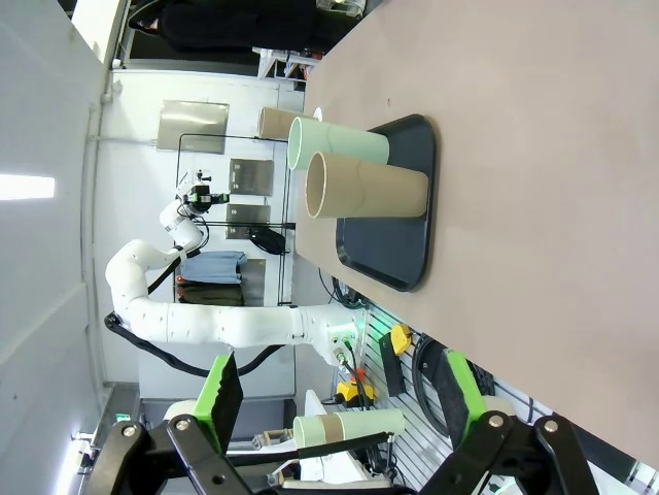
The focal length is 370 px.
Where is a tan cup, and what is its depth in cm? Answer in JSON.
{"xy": [346, 186], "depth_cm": 44.0}
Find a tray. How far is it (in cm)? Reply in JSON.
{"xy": [385, 250], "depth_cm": 61.9}
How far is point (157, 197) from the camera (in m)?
3.854
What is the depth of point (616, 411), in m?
0.223
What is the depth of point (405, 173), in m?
0.486
